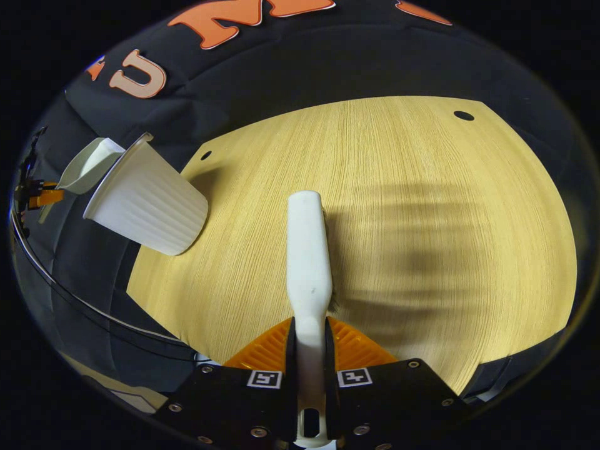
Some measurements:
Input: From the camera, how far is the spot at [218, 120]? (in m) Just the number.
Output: 0.539
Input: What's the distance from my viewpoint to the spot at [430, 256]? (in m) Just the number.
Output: 0.180
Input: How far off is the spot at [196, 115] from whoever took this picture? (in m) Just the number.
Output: 0.506
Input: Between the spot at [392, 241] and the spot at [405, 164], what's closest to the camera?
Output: spot at [392, 241]
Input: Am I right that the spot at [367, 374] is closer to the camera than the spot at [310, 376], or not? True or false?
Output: true
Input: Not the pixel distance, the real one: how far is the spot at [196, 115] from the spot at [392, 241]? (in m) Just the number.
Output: 0.692
